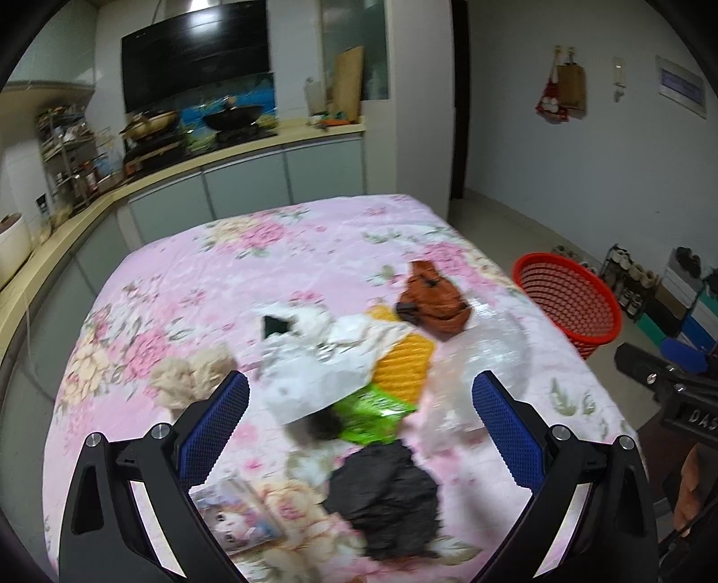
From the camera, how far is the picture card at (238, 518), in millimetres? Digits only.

132

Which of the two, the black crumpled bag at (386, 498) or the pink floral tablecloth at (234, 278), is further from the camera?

pink floral tablecloth

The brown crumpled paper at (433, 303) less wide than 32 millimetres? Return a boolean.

false

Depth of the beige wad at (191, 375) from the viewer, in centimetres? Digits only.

20.6

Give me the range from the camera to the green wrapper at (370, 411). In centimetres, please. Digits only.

18.0

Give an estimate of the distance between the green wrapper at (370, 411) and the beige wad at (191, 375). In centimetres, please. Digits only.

15.9

